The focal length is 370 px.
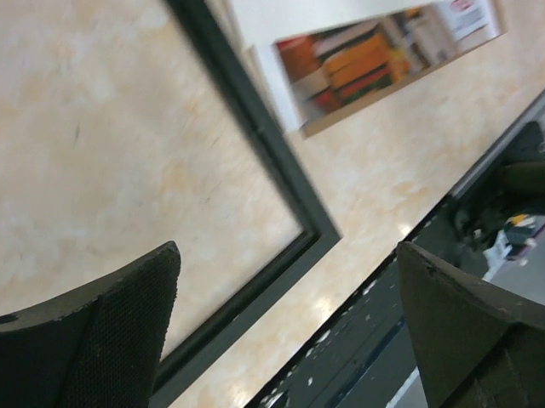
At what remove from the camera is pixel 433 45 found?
13.94 inches

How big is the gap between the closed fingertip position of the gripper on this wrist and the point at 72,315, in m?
0.086

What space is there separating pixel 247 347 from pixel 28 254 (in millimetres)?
162

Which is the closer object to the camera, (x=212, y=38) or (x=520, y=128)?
(x=212, y=38)

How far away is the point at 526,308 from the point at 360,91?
269 millimetres

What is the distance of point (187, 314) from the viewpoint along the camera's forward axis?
261mm

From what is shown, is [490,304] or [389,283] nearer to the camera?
[490,304]

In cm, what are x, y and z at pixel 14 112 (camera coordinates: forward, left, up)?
(20.4, 14.0, 5.0)

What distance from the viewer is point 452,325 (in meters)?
0.094

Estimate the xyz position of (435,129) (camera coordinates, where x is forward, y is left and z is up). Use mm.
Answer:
(367, -166, 76)

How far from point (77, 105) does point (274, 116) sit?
13.0 cm

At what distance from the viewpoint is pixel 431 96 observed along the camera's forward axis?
0.360 meters

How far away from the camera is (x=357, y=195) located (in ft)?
1.068

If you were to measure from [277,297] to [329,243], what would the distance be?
62 mm

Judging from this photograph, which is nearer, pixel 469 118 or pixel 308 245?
pixel 308 245

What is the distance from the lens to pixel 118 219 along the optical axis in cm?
23.4

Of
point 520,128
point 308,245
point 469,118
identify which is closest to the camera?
point 308,245

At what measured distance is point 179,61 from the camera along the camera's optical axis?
24.3 centimetres

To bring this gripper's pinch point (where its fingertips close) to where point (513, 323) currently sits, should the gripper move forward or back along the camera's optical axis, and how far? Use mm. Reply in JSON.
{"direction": "back", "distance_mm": 80}

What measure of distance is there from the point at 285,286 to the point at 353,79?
18.2cm

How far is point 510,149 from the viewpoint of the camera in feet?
1.385

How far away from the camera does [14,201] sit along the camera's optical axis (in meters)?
0.208

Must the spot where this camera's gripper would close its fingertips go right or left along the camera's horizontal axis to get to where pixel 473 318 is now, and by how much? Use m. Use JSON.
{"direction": "right", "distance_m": 0.041}

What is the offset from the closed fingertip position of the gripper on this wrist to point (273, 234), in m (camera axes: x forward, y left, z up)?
(0.139, 0.005, -0.004)

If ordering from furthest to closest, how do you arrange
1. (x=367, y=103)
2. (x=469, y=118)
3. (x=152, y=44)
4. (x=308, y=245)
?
1. (x=469, y=118)
2. (x=367, y=103)
3. (x=308, y=245)
4. (x=152, y=44)

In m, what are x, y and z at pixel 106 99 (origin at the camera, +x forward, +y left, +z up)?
(0.225, 0.100, 0.063)

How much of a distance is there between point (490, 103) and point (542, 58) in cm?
13.1
